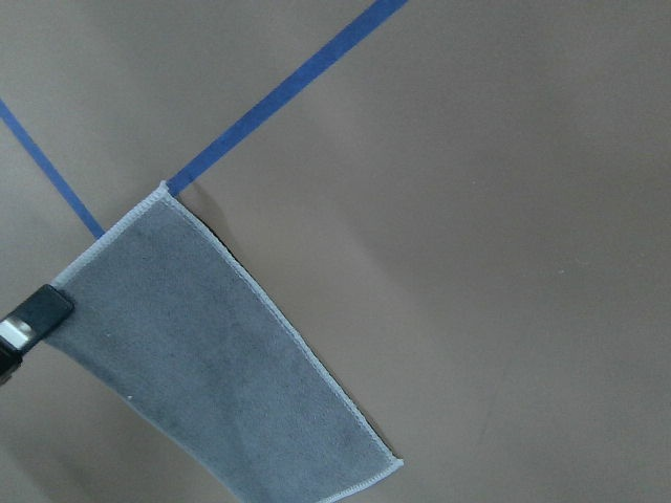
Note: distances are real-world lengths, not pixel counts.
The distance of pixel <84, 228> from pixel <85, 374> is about 5.0 inches.
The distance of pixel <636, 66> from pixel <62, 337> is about 16.3 inches.
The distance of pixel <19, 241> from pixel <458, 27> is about 13.3 inches.
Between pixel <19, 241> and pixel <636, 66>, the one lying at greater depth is pixel <19, 241>.
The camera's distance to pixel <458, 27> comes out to 9.3 inches.
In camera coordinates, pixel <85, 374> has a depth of 15.3 inches.
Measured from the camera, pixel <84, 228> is 13.4 inches away.
